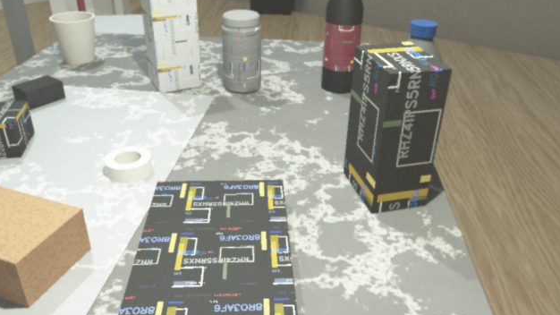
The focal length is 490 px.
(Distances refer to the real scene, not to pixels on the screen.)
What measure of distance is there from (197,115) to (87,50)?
326mm

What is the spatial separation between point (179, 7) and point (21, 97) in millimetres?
274

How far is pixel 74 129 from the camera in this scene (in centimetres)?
68.7

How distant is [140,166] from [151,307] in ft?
0.74

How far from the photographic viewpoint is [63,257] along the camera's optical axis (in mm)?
442

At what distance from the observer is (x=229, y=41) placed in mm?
763

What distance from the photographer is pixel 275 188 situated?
1.727ft

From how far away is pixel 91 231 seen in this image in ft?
1.64

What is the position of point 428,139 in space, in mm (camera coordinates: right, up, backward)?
(152, 19, -503)

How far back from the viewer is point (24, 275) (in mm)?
401

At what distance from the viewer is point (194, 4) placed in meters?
0.76

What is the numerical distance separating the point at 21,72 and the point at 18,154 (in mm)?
328

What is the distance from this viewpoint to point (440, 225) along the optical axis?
0.52m

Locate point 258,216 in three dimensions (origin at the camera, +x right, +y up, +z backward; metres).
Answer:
(-0.021, -0.058, -0.485)

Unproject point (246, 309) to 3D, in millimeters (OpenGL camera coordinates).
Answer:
(-26, -118, -384)

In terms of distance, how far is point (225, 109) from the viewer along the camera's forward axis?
0.76 metres

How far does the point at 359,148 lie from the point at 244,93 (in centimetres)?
31.6
